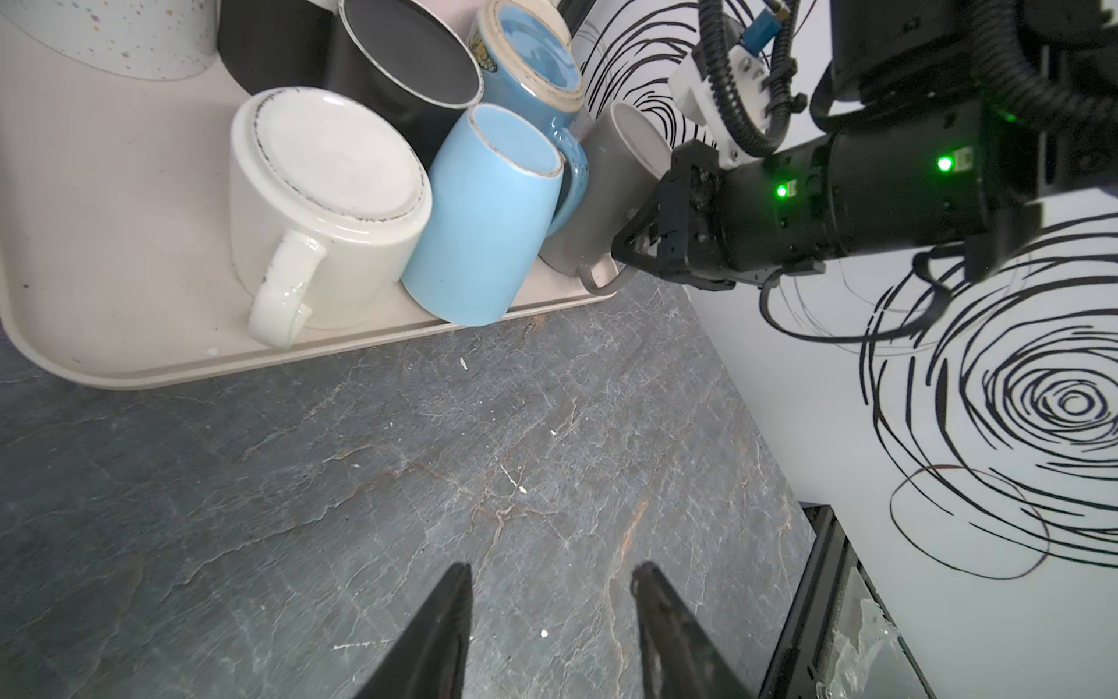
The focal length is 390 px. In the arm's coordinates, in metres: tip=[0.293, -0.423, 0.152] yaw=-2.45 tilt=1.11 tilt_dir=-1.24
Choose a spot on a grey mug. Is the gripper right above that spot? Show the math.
Grey mug: pixel (607, 181)
Where the gripper would land: (382, 594)
Offset right in the image: about 0.082 m
Offset up in the image: about 0.246 m
Image right, in the arm's axes = (cos(yaw), sin(yaw)) = (cos(-2.45), sin(-2.45)) = (-0.770, -0.638)
Image up, in the arm's axes = (-sin(yaw), cos(yaw)) = (0.638, -0.770)
Move = offset right * image right + offset up * image up = 0.082 * (-0.770, -0.638) + 0.246 * (0.638, -0.770) = (0.094, -0.242) m
New position = tip + move = (0.293, -0.423) + (0.094, -0.242) = (0.387, -0.665) m
Length of the move = sqrt(0.094^2 + (-0.242)^2) = 0.260 m
Lined up (within 0.02 m)? 0.260 >= 0.02, so no
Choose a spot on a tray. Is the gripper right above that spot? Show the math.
Tray: pixel (121, 254)
Where the gripper would land: (382, 594)
Offset right in the image: about -0.146 m
Offset up in the image: about 0.129 m
Image right, in the arm's axes = (cos(yaw), sin(yaw)) = (cos(-2.45), sin(-2.45)) = (-0.770, -0.638)
Image up, in the arm's axes = (-sin(yaw), cos(yaw)) = (0.638, -0.770)
Move = offset right * image right + offset up * image up = -0.146 * (-0.770, -0.638) + 0.129 * (0.638, -0.770) = (0.195, -0.006) m
New position = tip + move = (0.293, -0.423) + (0.195, -0.006) = (0.488, -0.429) m
Length of the move = sqrt(0.195^2 + (-0.006)^2) = 0.195 m
Lined up (within 0.02 m)? 0.195 >= 0.02, so no
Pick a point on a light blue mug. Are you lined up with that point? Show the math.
Light blue mug: pixel (484, 217)
Where the gripper would land: (382, 594)
Offset right in the image: about -0.007 m (as if seen from straight overhead; perspective puts the point's pixel right of the landing spot)
Offset up in the image: about 0.161 m
Image right, in the arm's axes = (cos(yaw), sin(yaw)) = (cos(-2.45), sin(-2.45)) = (-0.770, -0.638)
Image up, in the arm's axes = (-sin(yaw), cos(yaw)) = (0.638, -0.770)
Move = offset right * image right + offset up * image up = -0.007 * (-0.770, -0.638) + 0.161 * (0.638, -0.770) = (0.108, -0.120) m
New position = tip + move = (0.293, -0.423) + (0.108, -0.120) = (0.401, -0.543) m
Length of the move = sqrt(0.108^2 + (-0.120)^2) = 0.161 m
Lined up (within 0.02 m)? 0.161 >= 0.02, so no
